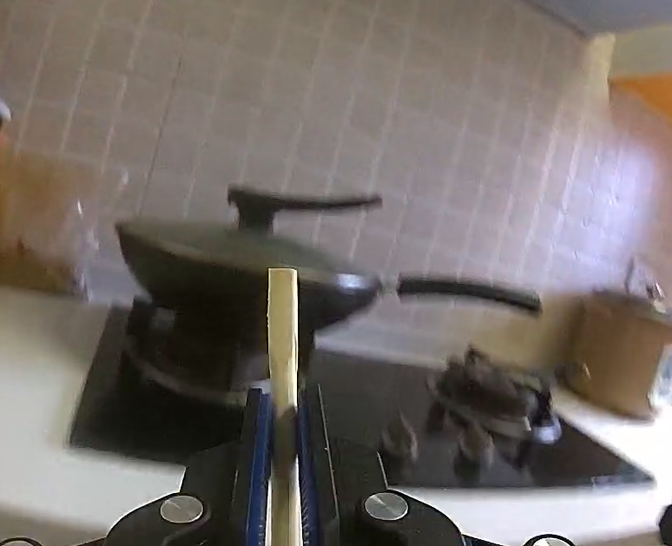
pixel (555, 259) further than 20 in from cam yep
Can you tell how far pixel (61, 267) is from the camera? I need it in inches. Around 28.1 in.
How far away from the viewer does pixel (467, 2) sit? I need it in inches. It's roughly 35.8 in from the lens.
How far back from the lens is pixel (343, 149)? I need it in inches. Pixel (343, 149) sits about 35.1 in away.
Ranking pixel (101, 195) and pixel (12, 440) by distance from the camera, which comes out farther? It would be pixel (101, 195).
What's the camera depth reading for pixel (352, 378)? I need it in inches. About 28.8 in from the camera.
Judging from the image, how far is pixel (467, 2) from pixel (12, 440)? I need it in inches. 39.3 in
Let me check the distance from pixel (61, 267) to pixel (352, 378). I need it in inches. Roughly 18.0 in in a straight line.
